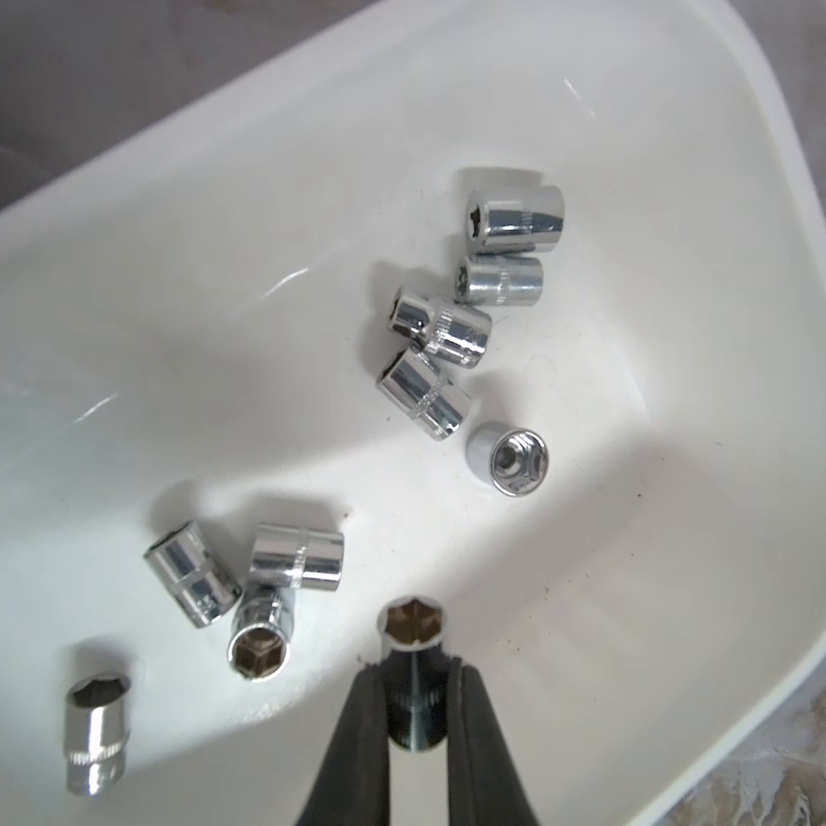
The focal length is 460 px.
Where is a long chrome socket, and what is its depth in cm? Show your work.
Position in the image: (446, 328)
Opposite edges: (390, 311), (487, 343)
Size in pixels = √((487 - 390)² + (343 - 311)²) = 102 px
Physical size ≈ 2.9 cm
Distance from the camera = focal length × physical size / size in pixels = 460 × 2.9 / 102 = 13.1 cm
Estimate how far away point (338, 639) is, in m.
0.149
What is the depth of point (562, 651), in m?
0.149
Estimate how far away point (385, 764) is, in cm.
7.3
